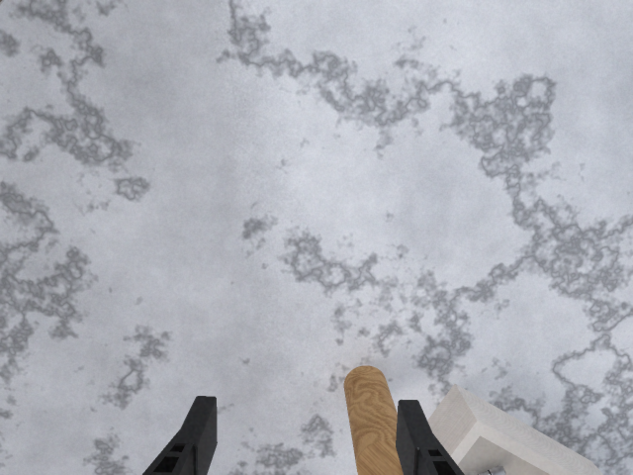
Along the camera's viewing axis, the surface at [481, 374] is 29.6 cm out.
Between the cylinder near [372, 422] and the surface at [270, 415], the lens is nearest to the cylinder near [372, 422].
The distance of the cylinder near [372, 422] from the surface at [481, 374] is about 9.8 cm.
